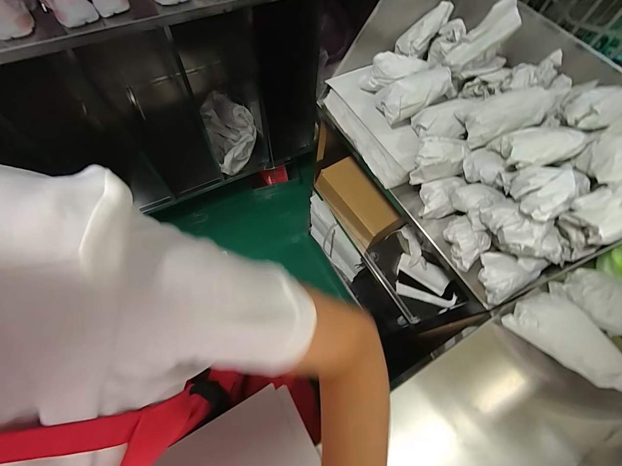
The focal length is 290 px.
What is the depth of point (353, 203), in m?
0.903
